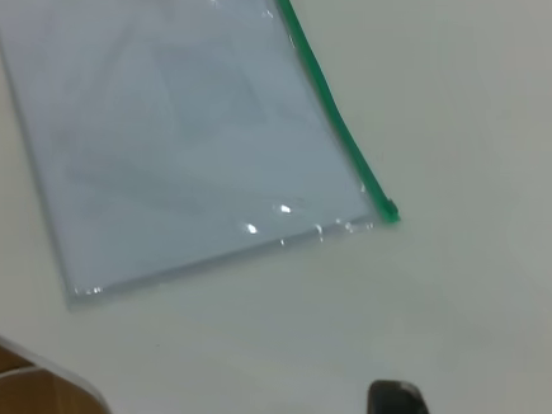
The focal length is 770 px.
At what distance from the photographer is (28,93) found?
576 millimetres

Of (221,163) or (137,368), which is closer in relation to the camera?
(137,368)

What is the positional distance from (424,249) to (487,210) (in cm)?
6.2

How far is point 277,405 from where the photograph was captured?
0.471 meters

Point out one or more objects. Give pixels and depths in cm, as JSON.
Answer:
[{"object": "zipper", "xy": [334, 113], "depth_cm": 59.8}, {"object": "bag", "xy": [175, 117], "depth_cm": 57.8}]

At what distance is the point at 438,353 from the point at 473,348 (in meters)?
0.025

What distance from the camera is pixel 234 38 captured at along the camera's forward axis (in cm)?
62.7

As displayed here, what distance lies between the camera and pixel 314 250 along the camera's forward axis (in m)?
0.532

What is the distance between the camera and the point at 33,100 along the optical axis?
0.572 meters

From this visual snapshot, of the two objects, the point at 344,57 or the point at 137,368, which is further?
the point at 344,57

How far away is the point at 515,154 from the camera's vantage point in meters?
0.599

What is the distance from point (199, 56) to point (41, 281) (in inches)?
8.79

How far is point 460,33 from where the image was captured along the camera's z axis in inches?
26.03

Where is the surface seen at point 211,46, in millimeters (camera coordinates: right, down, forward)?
(-52, -128, 620)

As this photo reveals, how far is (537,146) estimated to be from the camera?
0.605 meters

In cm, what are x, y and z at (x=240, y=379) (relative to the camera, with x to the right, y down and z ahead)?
(-2.2, 10.7, 47.7)

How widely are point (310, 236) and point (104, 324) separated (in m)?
0.152

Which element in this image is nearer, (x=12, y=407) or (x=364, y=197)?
(x=364, y=197)
